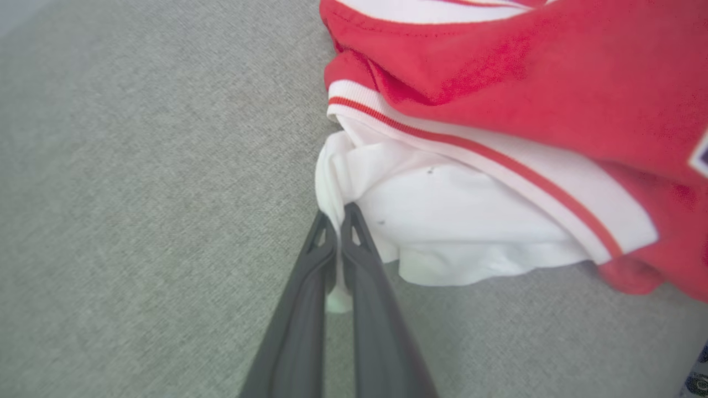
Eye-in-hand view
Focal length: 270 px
The photo places the surface at <240, 350> at a depth of 0.115 m.
The distance of the surface at <178, 102> from the surface at <635, 345> is about 0.268 m.
The distance of the surface at <158, 303> from the surface at <240, 350> is about 0.044 m.
Straight-line distance, the surface at <125, 244> to the surface at <372, 42>: 0.152 m.
